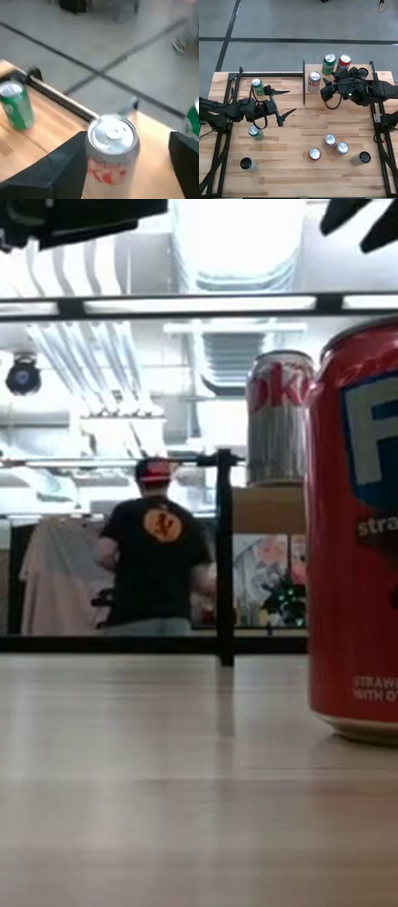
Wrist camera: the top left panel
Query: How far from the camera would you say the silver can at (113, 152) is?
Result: approx. 20.1cm
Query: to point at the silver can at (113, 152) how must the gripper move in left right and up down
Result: 1.3cm to the left, then 5.7cm down
